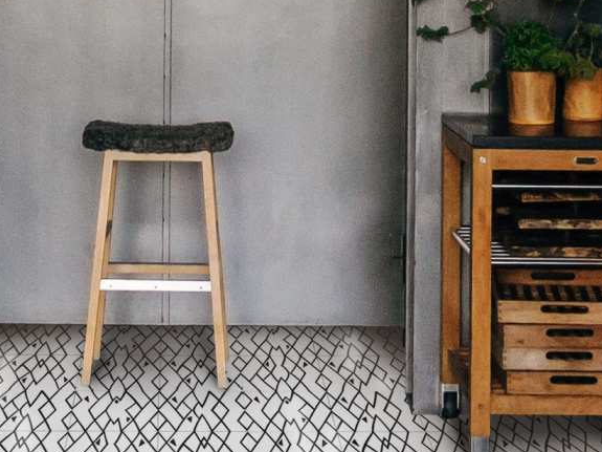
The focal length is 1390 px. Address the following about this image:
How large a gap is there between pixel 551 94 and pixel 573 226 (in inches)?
16.8

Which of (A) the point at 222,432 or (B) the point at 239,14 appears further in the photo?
(B) the point at 239,14

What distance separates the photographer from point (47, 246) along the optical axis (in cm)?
496

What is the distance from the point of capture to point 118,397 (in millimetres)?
4372

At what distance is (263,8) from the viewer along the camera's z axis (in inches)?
195

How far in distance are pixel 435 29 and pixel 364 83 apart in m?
0.89

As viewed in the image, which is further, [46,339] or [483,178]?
[46,339]

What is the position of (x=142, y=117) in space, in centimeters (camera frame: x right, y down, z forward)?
(-56, -39, 494)

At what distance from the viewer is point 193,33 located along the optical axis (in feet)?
16.1

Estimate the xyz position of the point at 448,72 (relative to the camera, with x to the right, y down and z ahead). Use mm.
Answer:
(432, -451, 4169)

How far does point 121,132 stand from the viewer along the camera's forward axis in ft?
13.9

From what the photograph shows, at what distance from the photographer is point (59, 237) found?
4956 millimetres

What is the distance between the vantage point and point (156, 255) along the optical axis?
503 centimetres

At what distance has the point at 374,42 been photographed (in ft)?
16.4

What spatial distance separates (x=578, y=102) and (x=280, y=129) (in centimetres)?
131

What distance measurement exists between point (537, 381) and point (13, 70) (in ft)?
7.25

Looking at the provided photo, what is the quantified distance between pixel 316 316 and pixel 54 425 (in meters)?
1.33

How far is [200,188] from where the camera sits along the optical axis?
16.4ft

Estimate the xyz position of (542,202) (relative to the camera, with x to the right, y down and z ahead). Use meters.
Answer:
(0.65, -0.06, 3.83)

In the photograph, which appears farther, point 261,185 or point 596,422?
point 261,185

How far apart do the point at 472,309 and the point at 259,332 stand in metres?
1.65
